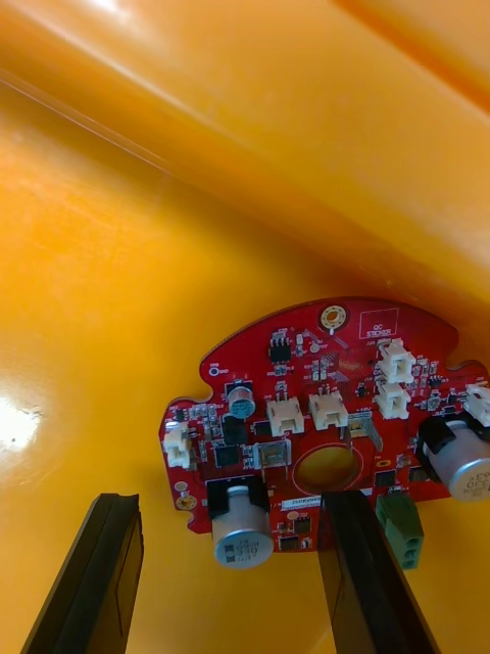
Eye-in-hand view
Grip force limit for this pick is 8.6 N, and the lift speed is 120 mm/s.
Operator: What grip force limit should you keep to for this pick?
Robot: The grip force limit is 8.6 N.
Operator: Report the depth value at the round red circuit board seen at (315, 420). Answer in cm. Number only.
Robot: 10.0
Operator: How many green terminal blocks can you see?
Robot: Just one.
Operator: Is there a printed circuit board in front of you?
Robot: Yes, there is.
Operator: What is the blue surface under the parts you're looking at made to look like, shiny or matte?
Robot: The surface isn't blue; it's yellow-orange, and it looks shiny.
